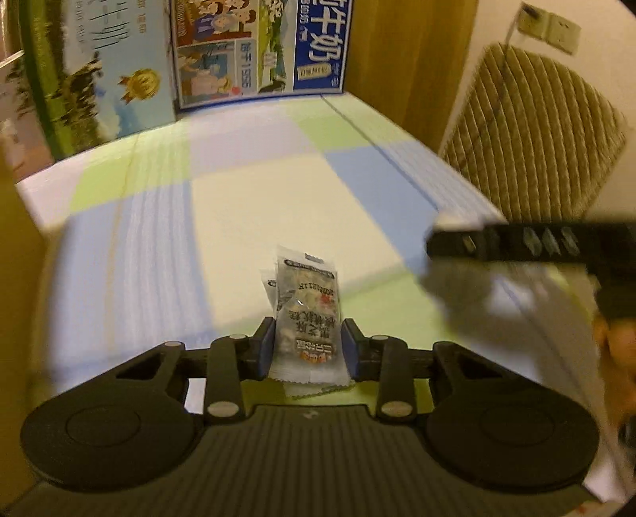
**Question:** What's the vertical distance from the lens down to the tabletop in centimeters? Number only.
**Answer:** 16.9

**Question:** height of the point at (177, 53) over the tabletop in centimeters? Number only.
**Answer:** 10.0

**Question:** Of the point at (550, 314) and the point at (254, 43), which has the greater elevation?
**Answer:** point at (254, 43)

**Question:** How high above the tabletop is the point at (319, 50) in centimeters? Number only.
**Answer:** 8.4

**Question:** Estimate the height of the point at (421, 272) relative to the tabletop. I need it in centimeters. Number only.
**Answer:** 0.0

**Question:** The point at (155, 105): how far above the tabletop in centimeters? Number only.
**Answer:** 3.6

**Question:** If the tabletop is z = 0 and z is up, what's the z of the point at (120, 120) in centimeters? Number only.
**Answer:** 3.0

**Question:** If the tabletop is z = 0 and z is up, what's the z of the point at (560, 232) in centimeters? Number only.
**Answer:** 11.4

